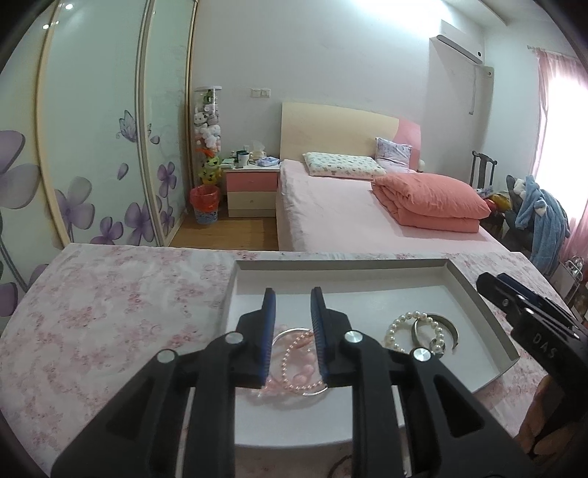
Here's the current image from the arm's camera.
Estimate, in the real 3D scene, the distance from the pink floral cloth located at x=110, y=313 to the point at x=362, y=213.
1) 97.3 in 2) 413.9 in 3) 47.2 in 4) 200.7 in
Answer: 3)
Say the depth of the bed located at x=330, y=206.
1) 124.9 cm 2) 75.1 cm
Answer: 1)
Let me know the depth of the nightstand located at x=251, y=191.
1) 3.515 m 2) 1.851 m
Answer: 2)
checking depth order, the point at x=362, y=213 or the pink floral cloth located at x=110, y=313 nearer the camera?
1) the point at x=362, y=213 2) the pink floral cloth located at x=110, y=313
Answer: 2)
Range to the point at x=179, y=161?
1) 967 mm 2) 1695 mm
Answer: 2)
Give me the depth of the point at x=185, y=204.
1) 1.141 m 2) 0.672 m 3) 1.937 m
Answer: 3)
